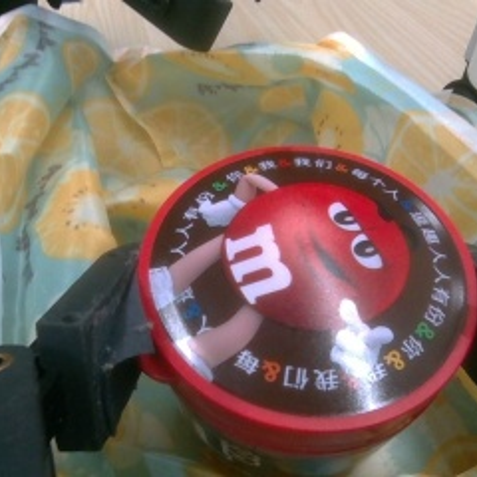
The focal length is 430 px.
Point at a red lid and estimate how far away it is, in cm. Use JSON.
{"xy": [307, 297], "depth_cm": 6.9}
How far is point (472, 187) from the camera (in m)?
0.13
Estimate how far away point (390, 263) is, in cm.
7.2
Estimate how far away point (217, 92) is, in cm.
21.0
